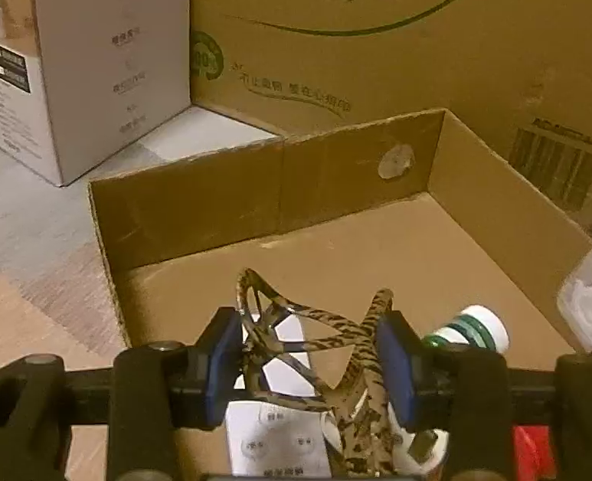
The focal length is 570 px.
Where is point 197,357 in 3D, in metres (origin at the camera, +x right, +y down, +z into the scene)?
(-0.019, 0.023, 0.110)

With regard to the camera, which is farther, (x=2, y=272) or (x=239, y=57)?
(x=239, y=57)

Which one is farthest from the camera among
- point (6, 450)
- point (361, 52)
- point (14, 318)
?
point (361, 52)

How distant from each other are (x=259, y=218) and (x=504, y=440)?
9.97 inches

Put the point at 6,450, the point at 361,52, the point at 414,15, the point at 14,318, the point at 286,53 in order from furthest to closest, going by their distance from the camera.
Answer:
the point at 286,53 → the point at 361,52 → the point at 414,15 → the point at 14,318 → the point at 6,450

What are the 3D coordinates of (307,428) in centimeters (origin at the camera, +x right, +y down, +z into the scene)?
(0.4, 7.7, 22.4)

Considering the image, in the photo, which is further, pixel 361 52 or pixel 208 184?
pixel 361 52

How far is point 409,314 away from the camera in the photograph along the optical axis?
11.61 inches

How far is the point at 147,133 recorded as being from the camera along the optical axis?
1.312ft

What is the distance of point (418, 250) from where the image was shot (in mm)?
330

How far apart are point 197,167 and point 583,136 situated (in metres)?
0.217

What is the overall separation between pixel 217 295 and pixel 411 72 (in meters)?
0.173

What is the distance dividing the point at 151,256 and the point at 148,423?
0.747 ft

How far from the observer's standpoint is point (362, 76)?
1.134ft

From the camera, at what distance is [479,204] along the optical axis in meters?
0.323

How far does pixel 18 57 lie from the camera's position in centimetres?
29.4

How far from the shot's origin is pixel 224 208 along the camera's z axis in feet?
0.987

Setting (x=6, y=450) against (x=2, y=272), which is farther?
(x=2, y=272)

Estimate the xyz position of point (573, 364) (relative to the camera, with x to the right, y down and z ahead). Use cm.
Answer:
(5.0, 2.4, 9.4)

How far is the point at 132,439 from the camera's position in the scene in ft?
0.243

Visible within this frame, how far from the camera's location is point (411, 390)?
0.323ft

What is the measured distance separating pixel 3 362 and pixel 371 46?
273 millimetres

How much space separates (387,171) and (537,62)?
0.110 meters
